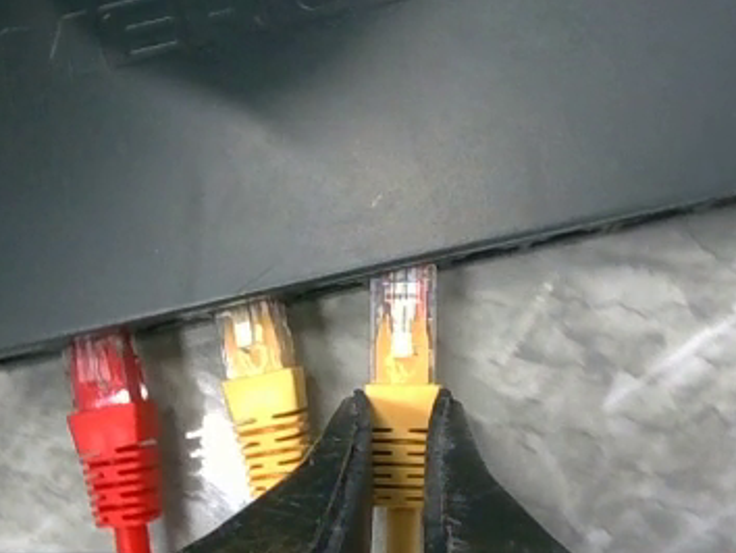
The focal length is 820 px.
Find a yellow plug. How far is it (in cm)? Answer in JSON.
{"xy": [265, 381], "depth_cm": 14.3}
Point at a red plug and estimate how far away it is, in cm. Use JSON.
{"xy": [113, 423], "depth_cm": 14.5}
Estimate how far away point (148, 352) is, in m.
0.16
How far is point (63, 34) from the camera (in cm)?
14.0
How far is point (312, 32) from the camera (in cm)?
13.7
